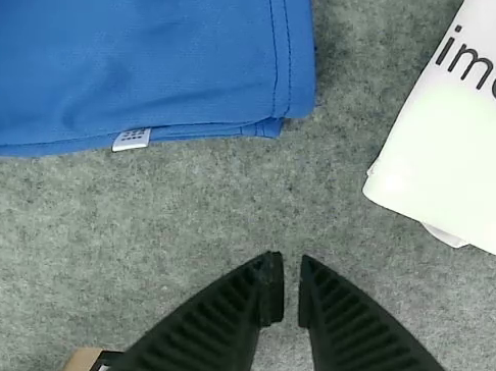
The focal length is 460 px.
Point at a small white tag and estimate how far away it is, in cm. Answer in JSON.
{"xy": [131, 140], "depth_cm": 21.1}
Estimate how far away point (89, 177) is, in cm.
23.0
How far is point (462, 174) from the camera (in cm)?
20.9
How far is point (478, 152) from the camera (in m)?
0.207
